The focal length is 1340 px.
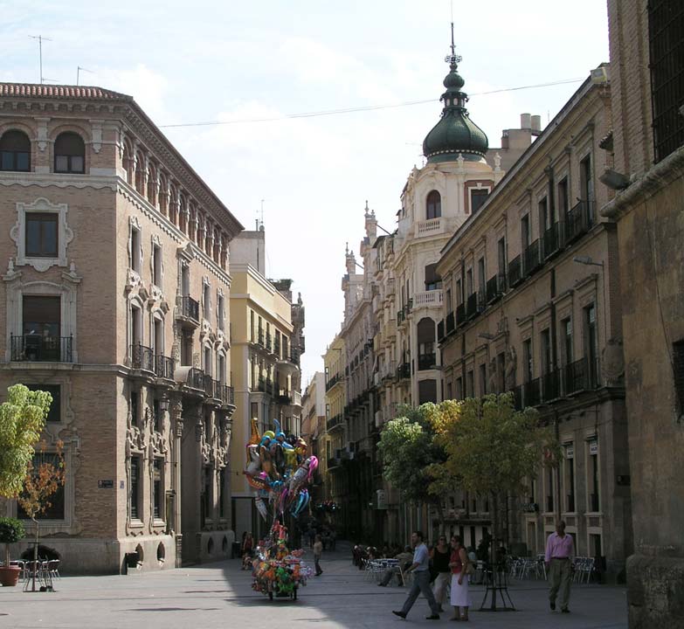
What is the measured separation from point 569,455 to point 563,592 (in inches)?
500

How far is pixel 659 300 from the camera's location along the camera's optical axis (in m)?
18.0

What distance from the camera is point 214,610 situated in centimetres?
2748

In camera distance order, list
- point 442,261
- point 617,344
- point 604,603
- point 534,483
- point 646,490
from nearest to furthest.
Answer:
point 646,490, point 604,603, point 617,344, point 534,483, point 442,261

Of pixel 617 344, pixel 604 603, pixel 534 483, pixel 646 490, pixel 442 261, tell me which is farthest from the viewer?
pixel 442 261

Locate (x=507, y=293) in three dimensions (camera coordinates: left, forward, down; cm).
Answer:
(-554, 4469, -71)

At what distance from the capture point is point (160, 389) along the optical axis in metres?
51.9

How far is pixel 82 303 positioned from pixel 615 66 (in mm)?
29152

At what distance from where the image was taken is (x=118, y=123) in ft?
153

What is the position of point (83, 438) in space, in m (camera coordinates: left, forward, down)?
(8.76, 45.34, 4.19)

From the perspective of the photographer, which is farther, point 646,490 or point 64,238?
point 64,238

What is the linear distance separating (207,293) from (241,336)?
10885 millimetres

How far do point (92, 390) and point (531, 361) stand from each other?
15.0 m

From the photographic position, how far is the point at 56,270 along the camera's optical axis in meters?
46.0

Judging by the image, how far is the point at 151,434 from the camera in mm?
50719

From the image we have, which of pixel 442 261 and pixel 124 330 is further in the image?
pixel 442 261

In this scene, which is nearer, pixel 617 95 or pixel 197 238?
pixel 617 95

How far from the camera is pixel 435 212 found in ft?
216

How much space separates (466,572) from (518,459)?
381 inches

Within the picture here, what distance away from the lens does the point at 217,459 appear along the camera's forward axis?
6344cm

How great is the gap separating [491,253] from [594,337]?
13.4 metres

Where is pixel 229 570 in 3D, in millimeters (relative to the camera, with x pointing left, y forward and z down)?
(4279, 50812, 9735)

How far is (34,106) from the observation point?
1796 inches
